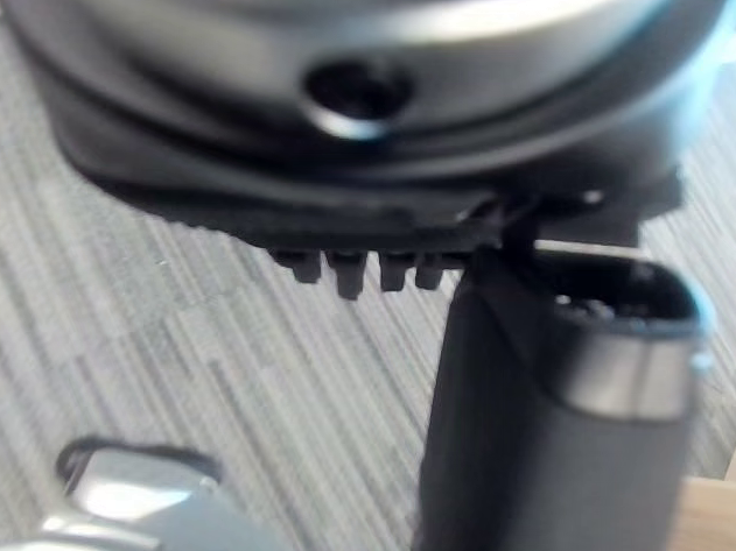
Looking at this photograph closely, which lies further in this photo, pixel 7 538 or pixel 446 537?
pixel 7 538

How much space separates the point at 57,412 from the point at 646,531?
25.30 inches

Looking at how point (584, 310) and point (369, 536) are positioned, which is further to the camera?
point (369, 536)

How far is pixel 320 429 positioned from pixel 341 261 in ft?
1.80

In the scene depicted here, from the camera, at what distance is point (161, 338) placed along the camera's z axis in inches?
21.18

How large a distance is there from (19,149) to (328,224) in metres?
0.72

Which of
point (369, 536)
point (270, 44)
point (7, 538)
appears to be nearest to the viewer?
point (270, 44)

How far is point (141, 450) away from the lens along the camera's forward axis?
490 mm

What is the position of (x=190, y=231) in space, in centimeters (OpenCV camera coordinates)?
(-29.2, -7.1, 59.5)

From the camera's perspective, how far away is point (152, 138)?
56 millimetres

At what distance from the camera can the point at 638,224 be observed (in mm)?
63

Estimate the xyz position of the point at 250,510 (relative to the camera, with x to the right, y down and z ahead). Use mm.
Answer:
(-177, 355, 511)

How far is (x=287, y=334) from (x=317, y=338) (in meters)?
0.05

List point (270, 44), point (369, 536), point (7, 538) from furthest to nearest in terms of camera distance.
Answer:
point (369, 536), point (7, 538), point (270, 44)

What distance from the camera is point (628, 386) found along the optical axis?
0.160ft

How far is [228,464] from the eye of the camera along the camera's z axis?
51.9cm

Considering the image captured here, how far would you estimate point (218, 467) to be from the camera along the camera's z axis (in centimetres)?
51.3

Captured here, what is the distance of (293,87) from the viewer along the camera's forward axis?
0.174ft

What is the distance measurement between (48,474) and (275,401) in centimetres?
29.6

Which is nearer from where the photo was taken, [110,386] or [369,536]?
[110,386]

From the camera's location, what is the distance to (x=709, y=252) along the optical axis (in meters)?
0.92

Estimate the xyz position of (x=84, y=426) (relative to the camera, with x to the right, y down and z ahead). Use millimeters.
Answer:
(-386, 207, 478)

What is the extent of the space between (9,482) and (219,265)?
1.264 feet
